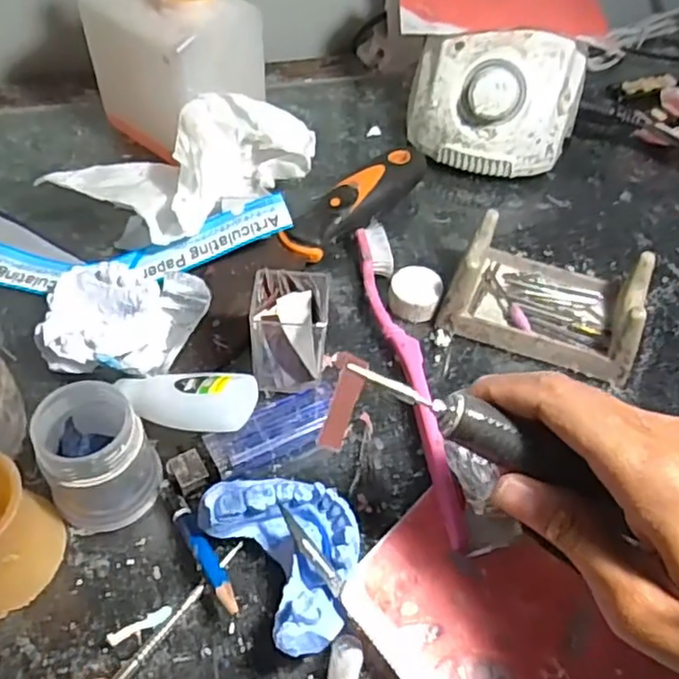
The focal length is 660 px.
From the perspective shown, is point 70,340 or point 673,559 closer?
point 673,559

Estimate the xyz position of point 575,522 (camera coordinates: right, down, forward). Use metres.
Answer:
(0.076, 0.059, 0.212)

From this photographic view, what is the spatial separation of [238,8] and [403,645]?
334 mm

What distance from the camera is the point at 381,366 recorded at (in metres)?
0.337

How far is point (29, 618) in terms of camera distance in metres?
0.249

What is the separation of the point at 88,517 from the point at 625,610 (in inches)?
7.97

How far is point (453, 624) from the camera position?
25.4cm

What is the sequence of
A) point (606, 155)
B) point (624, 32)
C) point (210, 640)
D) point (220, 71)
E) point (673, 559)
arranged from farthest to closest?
point (624, 32)
point (606, 155)
point (220, 71)
point (210, 640)
point (673, 559)

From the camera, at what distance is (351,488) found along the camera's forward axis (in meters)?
0.290

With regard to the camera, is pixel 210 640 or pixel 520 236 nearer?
pixel 210 640

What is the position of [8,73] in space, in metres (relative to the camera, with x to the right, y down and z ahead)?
(-0.246, -0.197, 0.488)

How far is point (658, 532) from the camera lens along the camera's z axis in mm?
186

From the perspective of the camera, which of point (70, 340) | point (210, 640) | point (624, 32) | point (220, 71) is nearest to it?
point (210, 640)

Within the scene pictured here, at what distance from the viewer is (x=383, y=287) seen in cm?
36.2

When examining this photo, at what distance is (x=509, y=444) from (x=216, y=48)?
277mm

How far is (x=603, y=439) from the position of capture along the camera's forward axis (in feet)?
0.647

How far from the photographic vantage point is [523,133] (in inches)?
16.20

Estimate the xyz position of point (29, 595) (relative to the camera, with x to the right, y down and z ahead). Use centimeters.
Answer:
(-11.8, 9.7, 24.9)

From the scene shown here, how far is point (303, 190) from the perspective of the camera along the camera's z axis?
0.424m

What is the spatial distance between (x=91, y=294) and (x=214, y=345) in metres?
0.069

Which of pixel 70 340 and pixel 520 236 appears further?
pixel 520 236

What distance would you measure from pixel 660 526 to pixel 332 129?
359 millimetres

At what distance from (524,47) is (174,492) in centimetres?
33.1
